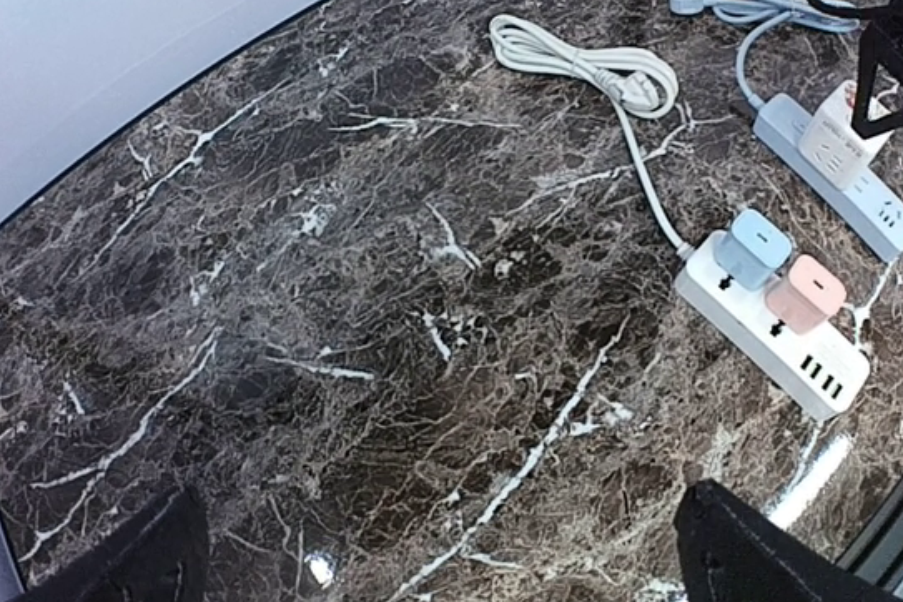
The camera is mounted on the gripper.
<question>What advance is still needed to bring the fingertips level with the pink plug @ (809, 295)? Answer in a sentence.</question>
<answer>Along where the gripper points, the separation between its tips and the pink plug @ (809, 295) is 19.6 cm.</answer>
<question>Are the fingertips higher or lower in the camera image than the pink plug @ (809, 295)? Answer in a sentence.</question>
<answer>The fingertips are lower in the camera image.</answer>
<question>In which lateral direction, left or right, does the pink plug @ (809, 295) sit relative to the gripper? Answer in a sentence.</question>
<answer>Compared with the jaws, the pink plug @ (809, 295) is off to the right.</answer>
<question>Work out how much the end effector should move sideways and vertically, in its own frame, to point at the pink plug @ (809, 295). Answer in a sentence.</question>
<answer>It's 22.9 cm to the right and 7.6 cm down in the gripper's frame.</answer>
